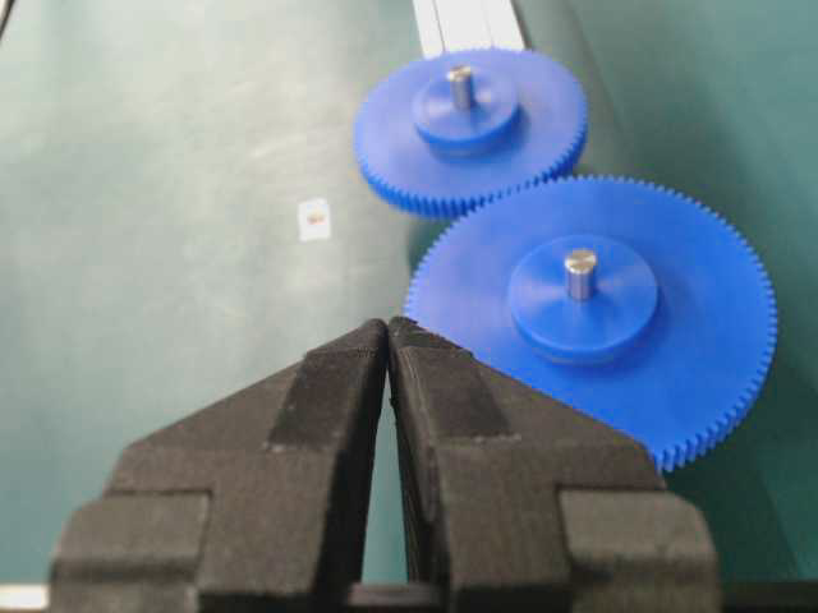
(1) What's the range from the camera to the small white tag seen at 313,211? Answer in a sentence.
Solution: The small white tag seen at 313,211 has a depth from the camera of 45.9 centimeters.
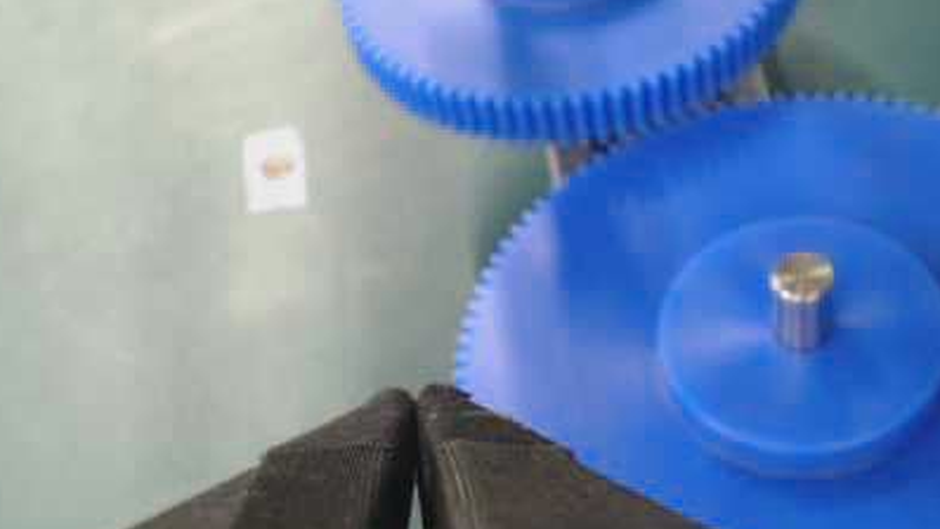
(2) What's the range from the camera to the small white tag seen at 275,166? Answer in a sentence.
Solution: The small white tag seen at 275,166 has a depth from the camera of 43.3 centimeters.
